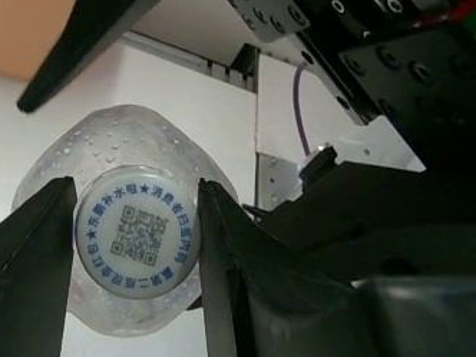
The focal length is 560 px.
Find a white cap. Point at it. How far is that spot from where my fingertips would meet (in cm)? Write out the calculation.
Where the fingertips would meet: at (132, 194), depth ≈ 14.9 cm
White cap: at (138, 234), depth ≈ 12.7 cm
Ahead = object depth - fingertip depth = 12.7 - 14.9 = -2.2 cm
Right of the fingertips ≈ 0.2 cm
Down from the fingertips ≈ 0.6 cm
Total distance = √(ahead² + right² + down²) = √((-2.2)² + 0.2² + 0.6²) = 2.3 cm
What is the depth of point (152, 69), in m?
0.787
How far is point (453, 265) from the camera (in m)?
0.121
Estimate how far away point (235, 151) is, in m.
0.745
